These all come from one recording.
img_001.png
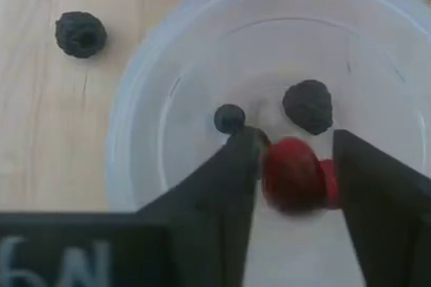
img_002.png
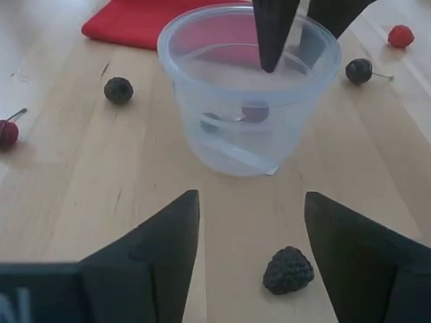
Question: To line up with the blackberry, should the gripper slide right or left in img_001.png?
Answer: left

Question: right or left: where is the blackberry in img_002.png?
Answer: right

